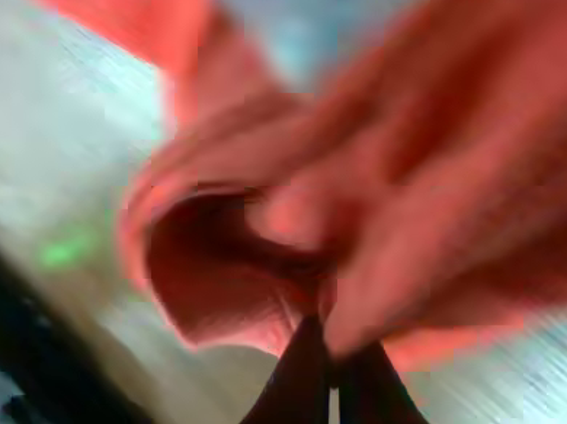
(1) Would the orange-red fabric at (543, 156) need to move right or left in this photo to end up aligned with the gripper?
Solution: left
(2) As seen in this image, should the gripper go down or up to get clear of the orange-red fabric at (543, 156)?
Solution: down
